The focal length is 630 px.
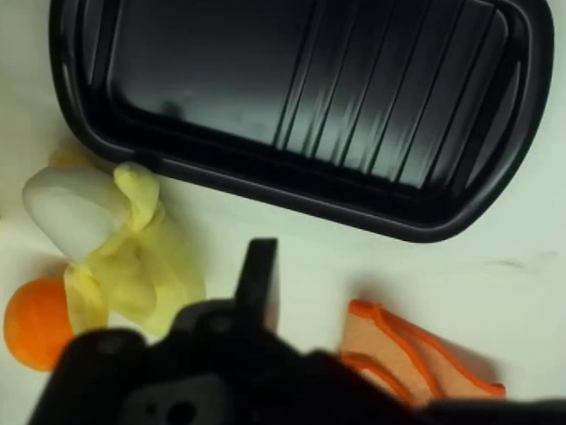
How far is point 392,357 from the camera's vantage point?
1.351ft

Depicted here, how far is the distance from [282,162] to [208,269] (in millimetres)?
93

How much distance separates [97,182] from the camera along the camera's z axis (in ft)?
1.137

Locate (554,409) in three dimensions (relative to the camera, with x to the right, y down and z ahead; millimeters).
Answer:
(41, 30, 95)

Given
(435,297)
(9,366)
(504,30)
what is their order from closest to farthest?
(504,30) → (435,297) → (9,366)

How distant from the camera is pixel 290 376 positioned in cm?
9.5

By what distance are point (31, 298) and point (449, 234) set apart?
25.2 cm

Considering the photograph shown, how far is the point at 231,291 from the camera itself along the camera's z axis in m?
0.417

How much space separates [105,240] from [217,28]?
0.423 feet

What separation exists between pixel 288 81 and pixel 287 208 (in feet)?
0.265

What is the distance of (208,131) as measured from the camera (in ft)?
1.189

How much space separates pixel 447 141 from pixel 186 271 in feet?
0.551

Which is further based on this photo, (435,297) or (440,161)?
(435,297)

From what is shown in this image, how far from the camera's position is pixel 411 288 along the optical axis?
15.97 inches

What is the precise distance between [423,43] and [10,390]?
0.367 meters

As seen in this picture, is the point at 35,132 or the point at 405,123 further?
the point at 35,132

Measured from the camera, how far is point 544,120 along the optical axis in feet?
1.152

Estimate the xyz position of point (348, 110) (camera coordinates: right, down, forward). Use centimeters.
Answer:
(3.7, -5.7, 35.1)

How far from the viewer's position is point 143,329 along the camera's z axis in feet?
1.180

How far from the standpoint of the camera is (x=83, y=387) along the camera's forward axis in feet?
0.332

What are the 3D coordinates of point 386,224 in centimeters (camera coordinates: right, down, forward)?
(5.9, 0.7, 35.8)

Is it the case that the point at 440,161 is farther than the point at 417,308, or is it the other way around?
the point at 417,308

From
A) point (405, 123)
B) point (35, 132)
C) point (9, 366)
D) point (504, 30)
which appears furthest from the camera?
point (9, 366)
